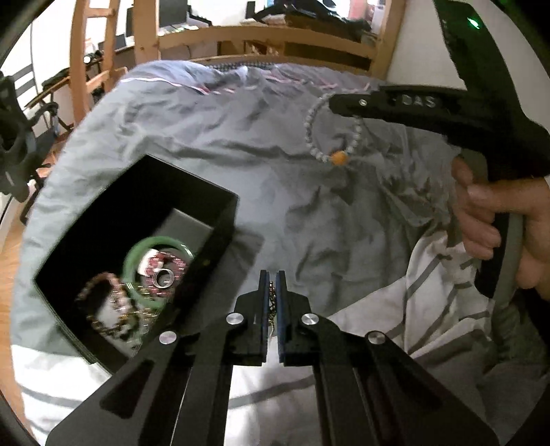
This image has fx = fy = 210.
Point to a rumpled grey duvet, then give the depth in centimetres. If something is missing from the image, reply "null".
(x=275, y=178), 26.9 cm

